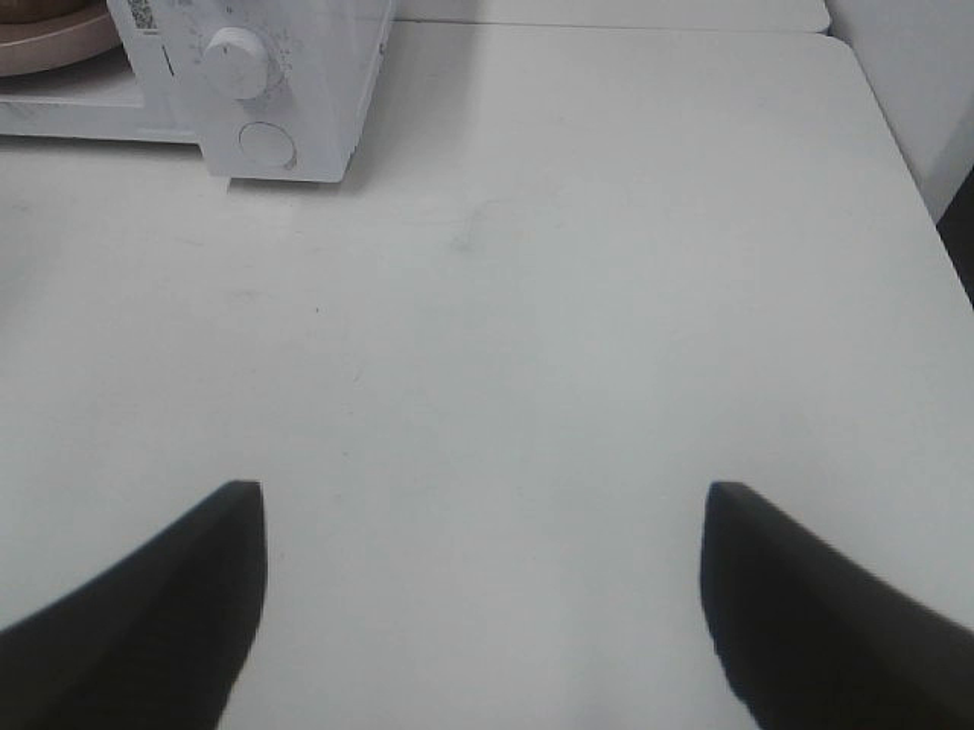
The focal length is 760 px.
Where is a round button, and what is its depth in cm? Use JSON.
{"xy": [235, 57], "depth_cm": 42.9}
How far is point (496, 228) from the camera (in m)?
0.510
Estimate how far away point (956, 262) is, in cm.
51.7
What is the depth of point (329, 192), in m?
0.535
